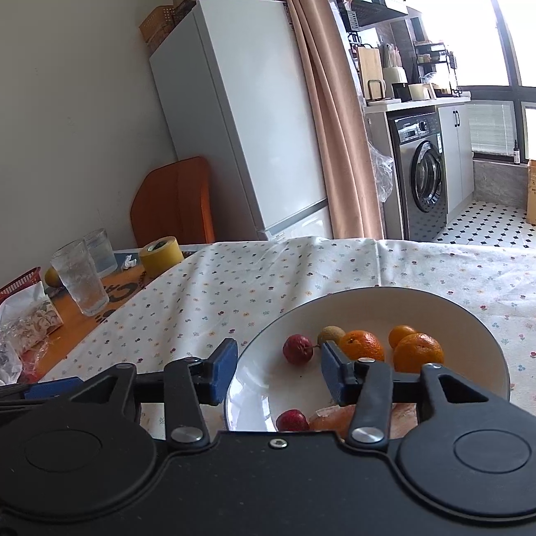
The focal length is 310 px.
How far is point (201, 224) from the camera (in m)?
1.055
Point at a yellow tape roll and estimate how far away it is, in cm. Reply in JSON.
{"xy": [160, 255], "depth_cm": 53.1}
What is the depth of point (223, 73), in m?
0.815
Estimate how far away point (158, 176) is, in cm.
122.0
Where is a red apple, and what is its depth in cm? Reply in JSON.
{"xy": [297, 349], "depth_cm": 25.6}
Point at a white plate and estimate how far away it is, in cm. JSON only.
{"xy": [267, 386], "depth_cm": 23.9}
